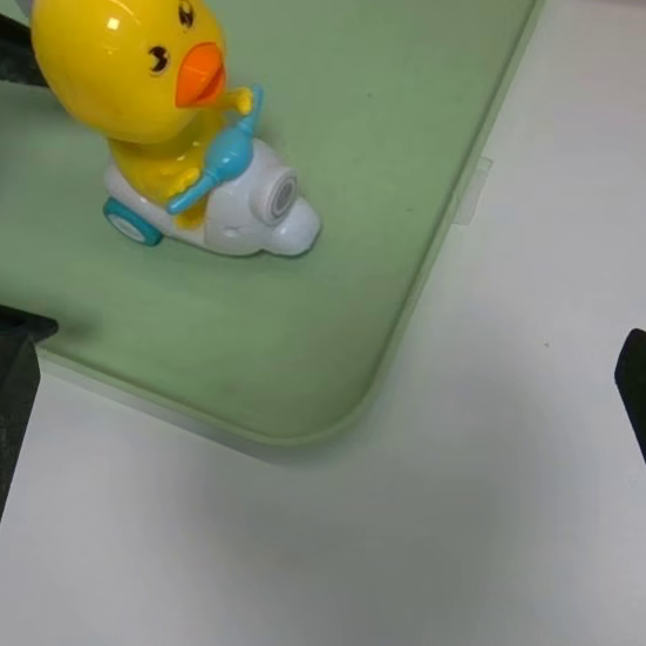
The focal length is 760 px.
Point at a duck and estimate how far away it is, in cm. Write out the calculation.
Position in the image: (126, 29)
Endpoints: (74, 118), (206, 3)
Span in the image = √((206 − 74)² + (118 − 3)²) = 175 px
Real span ≈ 5.3 cm
Depth = focal length × real span / span in the image = 760 × 5.3 / 175 = 23.0 cm
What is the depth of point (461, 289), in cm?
28.2
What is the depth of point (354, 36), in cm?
33.0
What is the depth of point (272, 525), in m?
0.268
